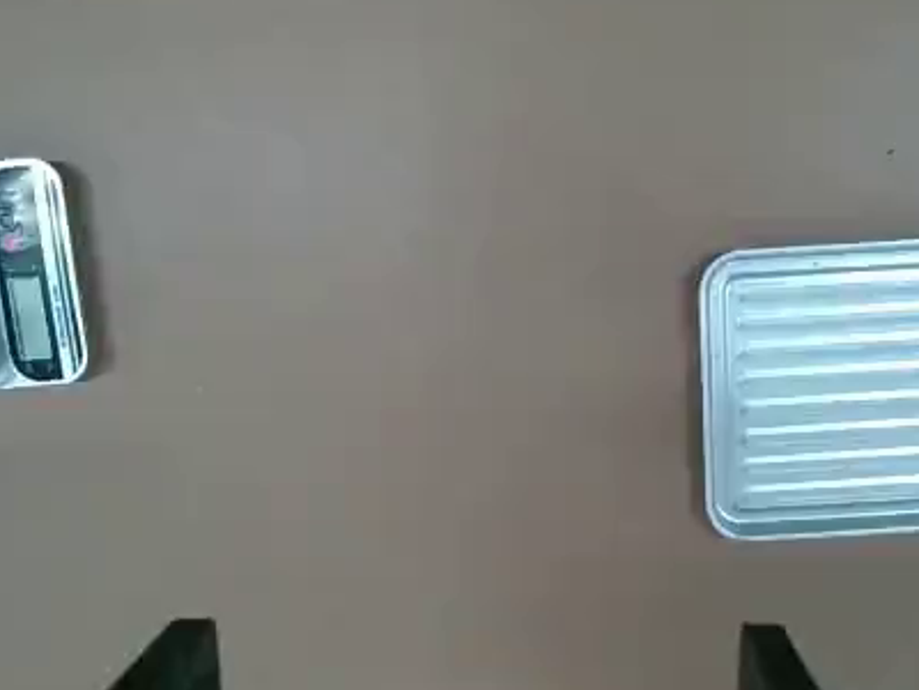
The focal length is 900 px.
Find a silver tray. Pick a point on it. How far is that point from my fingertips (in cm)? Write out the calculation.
Where the fingertips would meet: at (485, 638), depth ≈ 15.6 cm
Silver tray: at (892, 387), depth ≈ 60.2 cm
Forward = object depth - fingertip depth = 60.2 - 15.6 = 44.6 cm
Right of the fingertips ≈ 25.2 cm
Down from the fingertips ≈ -2.4 cm
Straight-line distance = √(forward² + right² + down²) = √(44.6² + 25.2² + (-2.4)²) = 51.3 cm
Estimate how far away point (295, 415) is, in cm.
61.2
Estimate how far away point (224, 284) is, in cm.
59.8
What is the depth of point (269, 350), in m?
0.60
